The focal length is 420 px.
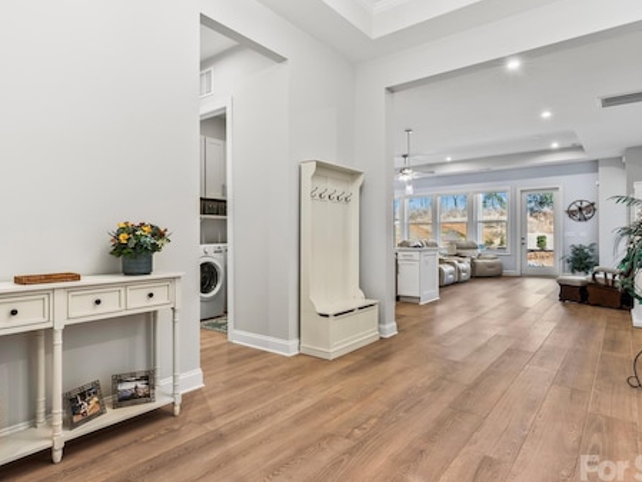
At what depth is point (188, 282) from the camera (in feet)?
9.08

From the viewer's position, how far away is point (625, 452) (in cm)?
222

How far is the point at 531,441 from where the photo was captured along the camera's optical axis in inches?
90.0

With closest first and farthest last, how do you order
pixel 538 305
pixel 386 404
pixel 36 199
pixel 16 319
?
pixel 16 319
pixel 36 199
pixel 386 404
pixel 538 305

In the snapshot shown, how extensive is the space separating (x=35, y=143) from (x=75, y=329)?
100cm

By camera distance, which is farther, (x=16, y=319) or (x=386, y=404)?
(x=386, y=404)

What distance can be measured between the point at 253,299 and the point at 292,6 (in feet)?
8.48

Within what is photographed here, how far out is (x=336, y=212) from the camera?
4210 mm

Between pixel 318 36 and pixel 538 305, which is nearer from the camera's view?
pixel 318 36

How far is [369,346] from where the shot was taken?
13.2ft

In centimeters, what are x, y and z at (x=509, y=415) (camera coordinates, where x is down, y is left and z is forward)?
(101, -107, 259)

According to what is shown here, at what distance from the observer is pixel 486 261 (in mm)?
10896

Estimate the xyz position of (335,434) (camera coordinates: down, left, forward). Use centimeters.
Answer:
(102, -6, 226)

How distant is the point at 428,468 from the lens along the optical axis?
1975mm

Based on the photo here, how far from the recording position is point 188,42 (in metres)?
2.71

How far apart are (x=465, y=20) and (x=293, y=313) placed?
9.84 ft

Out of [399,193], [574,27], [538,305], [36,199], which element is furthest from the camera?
[399,193]

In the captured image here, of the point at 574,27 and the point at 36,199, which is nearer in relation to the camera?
the point at 36,199

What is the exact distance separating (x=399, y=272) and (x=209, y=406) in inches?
189

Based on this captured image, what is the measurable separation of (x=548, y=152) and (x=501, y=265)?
9.56 feet

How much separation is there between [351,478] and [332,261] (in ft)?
7.98

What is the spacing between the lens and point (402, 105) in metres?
6.67

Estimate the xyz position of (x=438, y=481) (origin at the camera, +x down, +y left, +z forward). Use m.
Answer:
(1.03, -0.49, 1.88)
